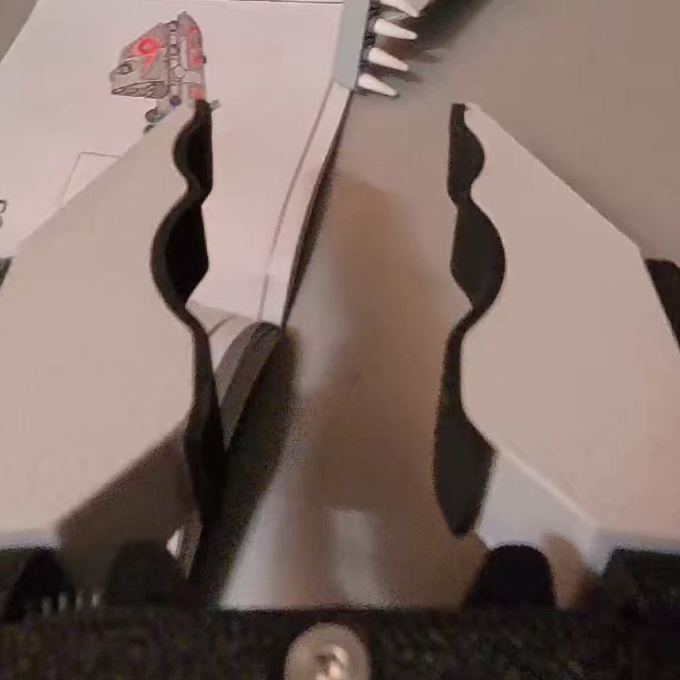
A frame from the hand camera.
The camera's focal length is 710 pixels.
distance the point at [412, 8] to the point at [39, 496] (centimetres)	14.6
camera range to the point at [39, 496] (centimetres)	7.0
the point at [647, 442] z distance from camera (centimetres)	7.5
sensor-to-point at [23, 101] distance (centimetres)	21.8
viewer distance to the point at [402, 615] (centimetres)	5.9
